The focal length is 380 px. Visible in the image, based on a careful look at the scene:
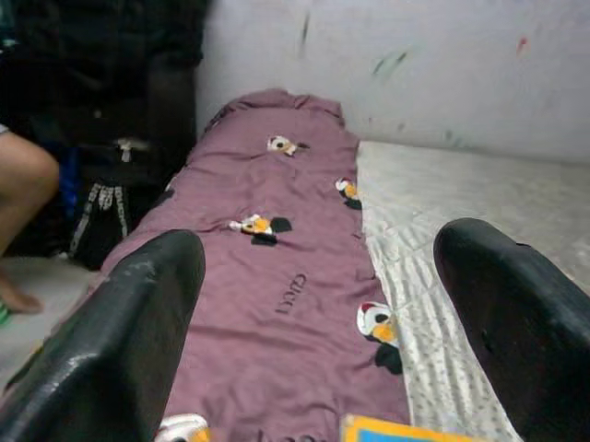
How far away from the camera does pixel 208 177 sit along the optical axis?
967 millimetres

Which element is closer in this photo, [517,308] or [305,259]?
[517,308]

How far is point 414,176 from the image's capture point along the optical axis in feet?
3.764

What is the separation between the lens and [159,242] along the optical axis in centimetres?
8.5

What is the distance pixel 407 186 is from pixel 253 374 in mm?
788

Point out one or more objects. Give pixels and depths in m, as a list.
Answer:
- dark bag (112,202): 1.113 m

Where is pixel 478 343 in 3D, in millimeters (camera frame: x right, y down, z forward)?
(40, 27, 83)

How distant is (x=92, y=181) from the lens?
1.107 meters

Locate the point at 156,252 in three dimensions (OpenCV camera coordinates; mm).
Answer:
(-30, 7, 79)

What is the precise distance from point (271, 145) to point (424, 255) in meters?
0.579

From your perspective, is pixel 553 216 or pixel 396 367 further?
pixel 553 216

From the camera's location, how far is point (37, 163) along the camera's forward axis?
846 millimetres

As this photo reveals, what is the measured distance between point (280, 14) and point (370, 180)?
644mm

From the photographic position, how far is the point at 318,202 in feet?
2.965

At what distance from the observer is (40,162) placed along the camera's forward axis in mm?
851

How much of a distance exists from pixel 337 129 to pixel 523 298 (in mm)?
1218

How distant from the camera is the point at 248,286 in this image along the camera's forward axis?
63.6 cm

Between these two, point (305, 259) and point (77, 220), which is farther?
point (77, 220)
